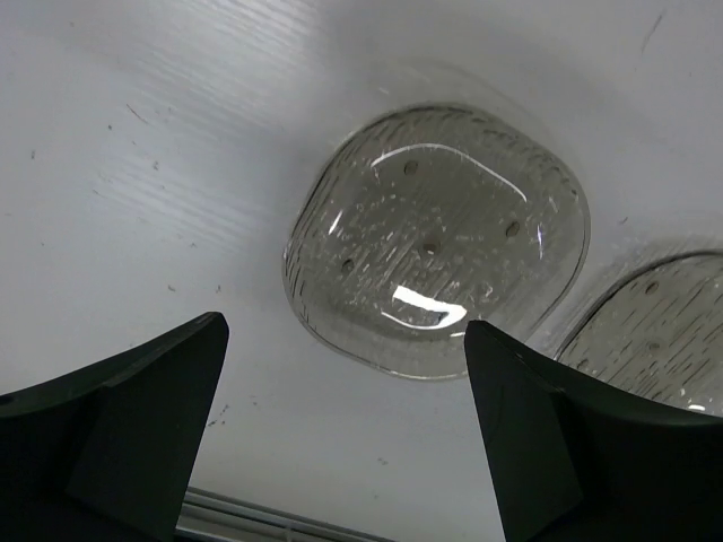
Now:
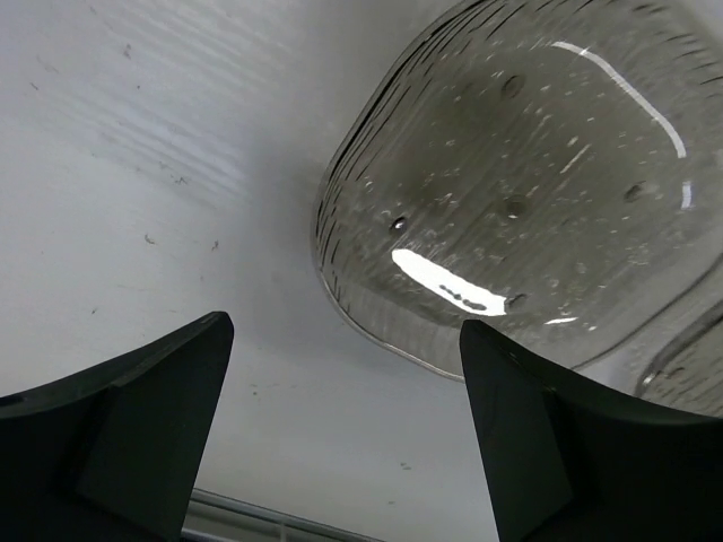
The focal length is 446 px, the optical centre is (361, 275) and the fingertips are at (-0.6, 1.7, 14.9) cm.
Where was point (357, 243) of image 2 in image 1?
[319, 280]
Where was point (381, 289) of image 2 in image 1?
[340, 313]
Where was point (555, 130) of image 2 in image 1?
[445, 194]
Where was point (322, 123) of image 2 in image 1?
[285, 202]
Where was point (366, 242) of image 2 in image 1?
[325, 279]
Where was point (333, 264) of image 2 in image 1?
[302, 296]
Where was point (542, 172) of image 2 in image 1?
[444, 221]
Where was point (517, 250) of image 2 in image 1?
[438, 276]
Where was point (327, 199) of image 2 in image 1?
[292, 251]
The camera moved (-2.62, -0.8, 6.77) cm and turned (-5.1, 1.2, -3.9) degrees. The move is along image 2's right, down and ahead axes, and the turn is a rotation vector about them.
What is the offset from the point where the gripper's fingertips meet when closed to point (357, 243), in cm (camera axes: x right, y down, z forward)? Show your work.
In image 1: (319, 280)
Lens distortion: small
Without the rotation = (319, 280) rotated by (5.1, -1.2, 3.9) degrees = (311, 237)
Shift in x = 311 - 357 = -46 px
Pixels from centre = 311 - 361 = -50 px
Depth = (focal length × move right - pixels from centre × move ahead) / shift = (446 × (-2.62) - (-50) × 6.77) / (-46) = (-1168.52 - (-338.5)) / (-46) = -830.02 / (-46) = 18.0 cm
Right of the camera = (x - centre x) × depth / focal length = (357 - 361) × 18.0 / 446 = -0.2 cm
Down from the camera = (y - centre y) × depth / focal length = (243 - 275) × 18.0 / 446 = -1.3 cm
Offset = (right, down, depth) - fingertips = (-0.2, -1.3, 18.0) - (-0.6, 1.7, 14.9) = (0.4, -3.0, 3.1) cm
Between the fingers? no
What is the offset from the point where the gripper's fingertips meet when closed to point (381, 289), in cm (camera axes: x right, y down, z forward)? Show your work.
In image 1: (340, 313)
Lens distortion: small
Without the rotation = (340, 313) rotated by (5.1, -1.2, 3.9) degrees = (330, 271)
Shift in x = 330 - 381 = -51 px
Pixels from centre = 330 - 361 = -31 px
Depth = (focal length × move right - pixels from centre × move ahead) / shift = (446 × (-2.62) - (-31) × 6.77) / (-51) = (-1168.52 - (-209.87)) / (-51) = -958.65 / (-51) = 18.8 cm
Right of the camera = (x - centre x) × depth / focal length = (381 - 361) × 18.8 / 446 = 0.8 cm
Down from the camera = (y - centre y) × depth / focal length = (289 - 275) × 18.8 / 446 = 0.6 cm
Offset = (right, down, depth) - fingertips = (0.8, 0.6, 18.8) - (-0.6, 1.7, 14.9) = (1.4, -1.1, 3.9) cm
Between the fingers? no
